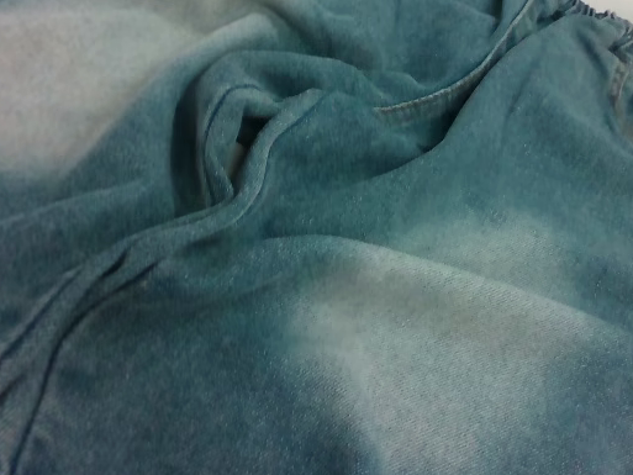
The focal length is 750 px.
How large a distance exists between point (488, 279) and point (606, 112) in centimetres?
17.2

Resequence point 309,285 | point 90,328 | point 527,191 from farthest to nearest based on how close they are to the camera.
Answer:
point 527,191
point 309,285
point 90,328

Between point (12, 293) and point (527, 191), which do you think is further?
point (527, 191)

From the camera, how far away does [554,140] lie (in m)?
0.356

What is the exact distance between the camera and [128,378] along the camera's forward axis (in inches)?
8.07

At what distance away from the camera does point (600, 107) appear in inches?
15.52

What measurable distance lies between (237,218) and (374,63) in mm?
135

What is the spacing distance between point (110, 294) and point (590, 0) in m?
0.435

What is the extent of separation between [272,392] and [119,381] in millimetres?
46

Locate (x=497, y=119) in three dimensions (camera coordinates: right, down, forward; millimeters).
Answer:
(83, -54, 343)

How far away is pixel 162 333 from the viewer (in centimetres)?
21.5

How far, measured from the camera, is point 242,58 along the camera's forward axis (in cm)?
28.4

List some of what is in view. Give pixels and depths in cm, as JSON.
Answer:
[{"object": "crotch", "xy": [247, 128], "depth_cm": 26.3}]

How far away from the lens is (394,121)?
12.55 inches

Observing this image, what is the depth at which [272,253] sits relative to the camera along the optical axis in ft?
0.765

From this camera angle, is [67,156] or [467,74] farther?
[467,74]

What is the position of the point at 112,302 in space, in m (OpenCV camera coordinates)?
(-0.055, 0.018, 0.206)

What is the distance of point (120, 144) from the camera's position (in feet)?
0.782
